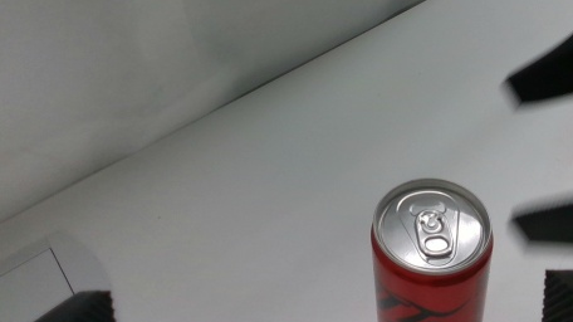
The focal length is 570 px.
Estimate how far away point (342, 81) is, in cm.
53.9
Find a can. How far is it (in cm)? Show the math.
Pixel: (431, 228)
Edge pixels: (373, 254), (490, 254)
Apparent span = 490 − 373 = 117 px
True span ≈ 4.7 cm
Distance = focal length × true span / apparent span = 570 × 4.7 / 117 = 22.9 cm
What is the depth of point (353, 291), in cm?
39.3
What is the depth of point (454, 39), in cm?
57.3
